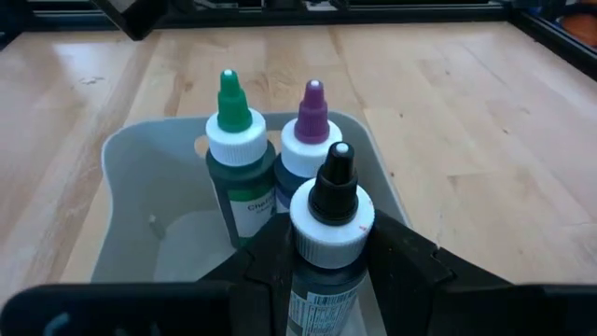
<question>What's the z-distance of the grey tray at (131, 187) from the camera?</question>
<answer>The image puts the grey tray at (131, 187) at a depth of 0.167 meters.</answer>
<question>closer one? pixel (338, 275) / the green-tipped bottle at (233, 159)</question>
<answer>The nearer to the camera, of pixel (338, 275) and the green-tipped bottle at (233, 159), is pixel (338, 275).</answer>
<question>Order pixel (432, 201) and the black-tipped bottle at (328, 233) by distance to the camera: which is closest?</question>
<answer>From the camera's viewpoint, the closer of pixel (432, 201) and the black-tipped bottle at (328, 233) is the black-tipped bottle at (328, 233).</answer>
